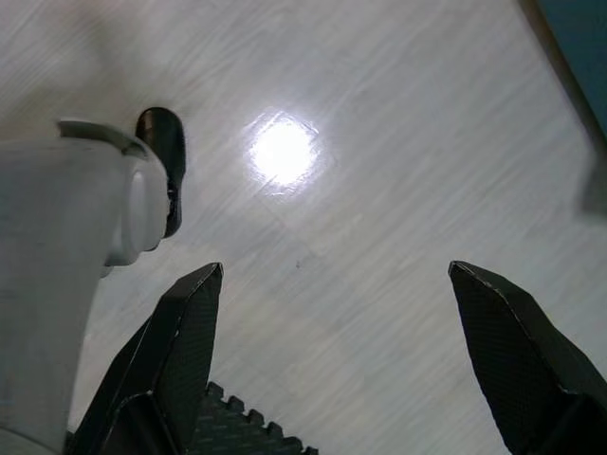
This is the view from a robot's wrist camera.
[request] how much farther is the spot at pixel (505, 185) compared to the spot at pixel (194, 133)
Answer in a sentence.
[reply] Depth difference is 10.0 centimeters.
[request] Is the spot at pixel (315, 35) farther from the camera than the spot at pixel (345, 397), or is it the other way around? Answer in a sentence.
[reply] It would be the spot at pixel (345, 397).
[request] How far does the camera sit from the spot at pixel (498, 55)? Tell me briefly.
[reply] About 62.5 centimeters from the camera.
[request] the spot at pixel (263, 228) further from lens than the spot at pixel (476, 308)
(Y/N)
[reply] Y
